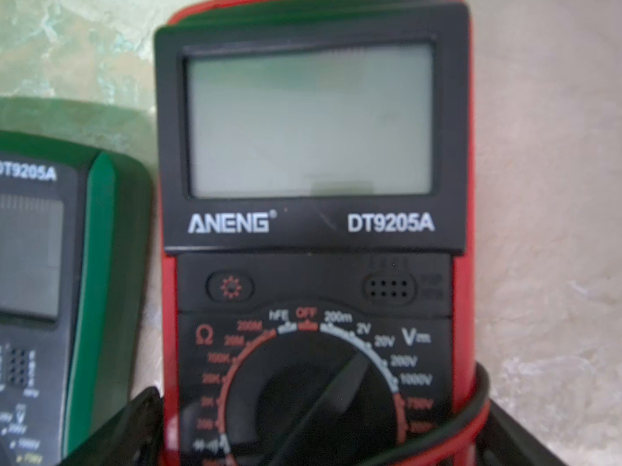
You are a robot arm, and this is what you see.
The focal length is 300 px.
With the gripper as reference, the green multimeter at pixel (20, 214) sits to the left.
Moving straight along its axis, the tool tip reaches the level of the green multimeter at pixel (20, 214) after 2.3 cm.
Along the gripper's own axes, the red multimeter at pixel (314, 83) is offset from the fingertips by 0.0 cm to the right, 8.7 cm up and 1.8 cm forward.
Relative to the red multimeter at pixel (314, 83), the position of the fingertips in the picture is lower.
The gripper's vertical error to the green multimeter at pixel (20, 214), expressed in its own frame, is 5.3 cm up.
